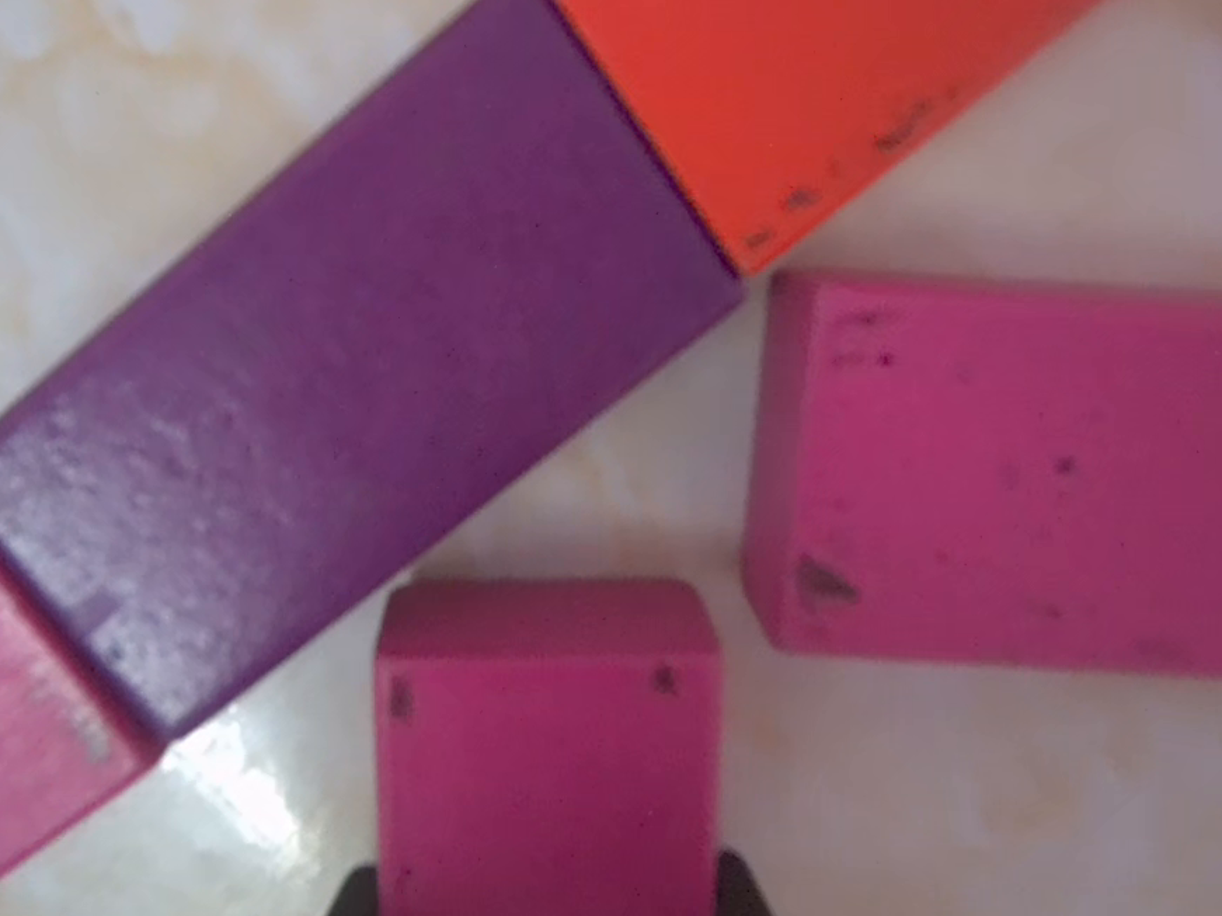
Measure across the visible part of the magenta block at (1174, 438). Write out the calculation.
Actual span ≈ 3.0 cm
Edge pixels: (1160, 675), (1184, 291)
Span in the image = √((1184 − 1160)² + (675 − 291)²) = 385 px
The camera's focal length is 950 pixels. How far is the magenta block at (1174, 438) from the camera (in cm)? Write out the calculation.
Distance from the camera = focal length × actual span ÷ span in the image = 950 × 3.0 ÷ 385 = 7.4 cm
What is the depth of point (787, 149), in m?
0.069
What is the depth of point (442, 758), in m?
0.078
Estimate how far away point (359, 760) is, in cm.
9.6
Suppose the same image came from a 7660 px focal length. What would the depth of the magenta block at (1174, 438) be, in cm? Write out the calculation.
Distance from the camera = focal length × actual span ÷ span in the image = 7660 × 3.0 ÷ 385 = 59.7 cm
